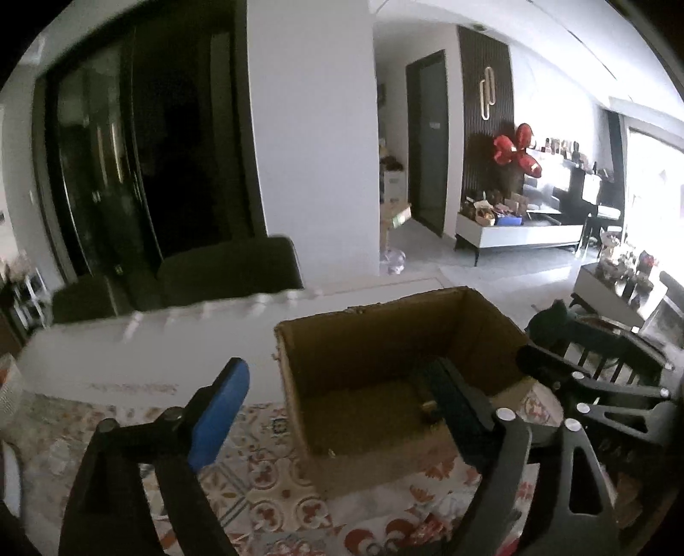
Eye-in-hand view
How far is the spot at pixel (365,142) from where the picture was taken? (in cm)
114.2 centimeters.
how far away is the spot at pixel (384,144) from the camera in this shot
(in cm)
354.2 centimeters.
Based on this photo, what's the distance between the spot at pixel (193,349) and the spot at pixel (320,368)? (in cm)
29.7 centimeters.
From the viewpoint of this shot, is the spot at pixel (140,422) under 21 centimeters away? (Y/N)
N.
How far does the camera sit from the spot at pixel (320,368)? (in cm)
30.0 centimeters.
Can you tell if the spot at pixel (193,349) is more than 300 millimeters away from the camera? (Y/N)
Y.
